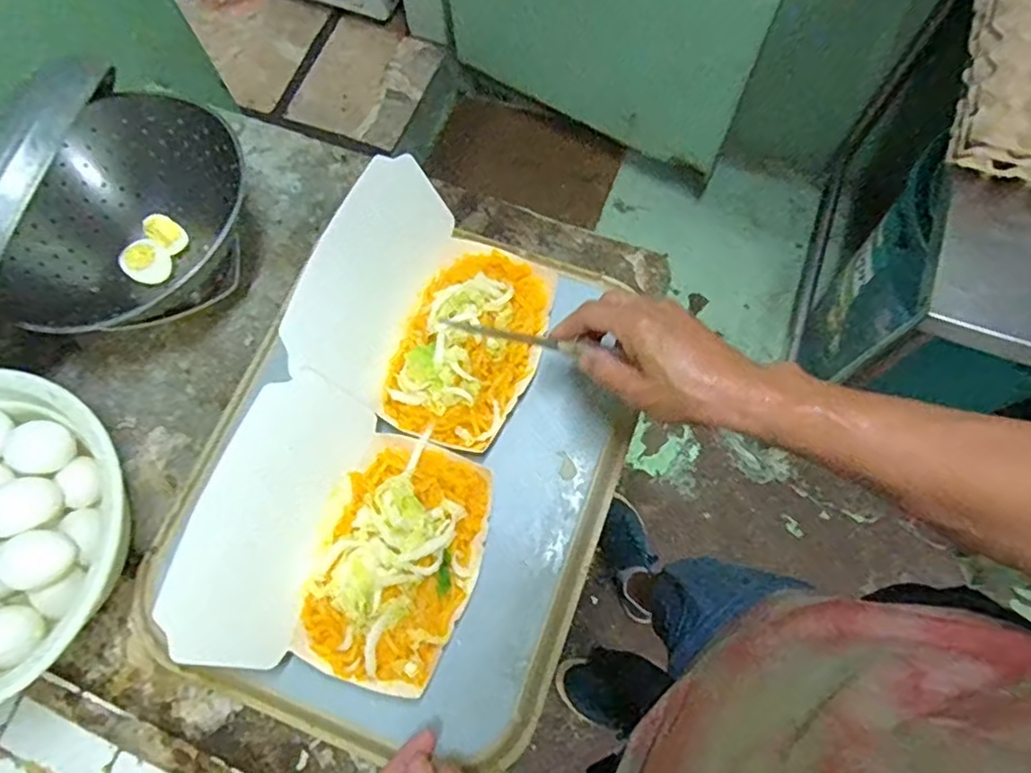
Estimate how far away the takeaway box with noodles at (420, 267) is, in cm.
50.6
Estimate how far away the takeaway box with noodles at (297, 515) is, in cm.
45.1
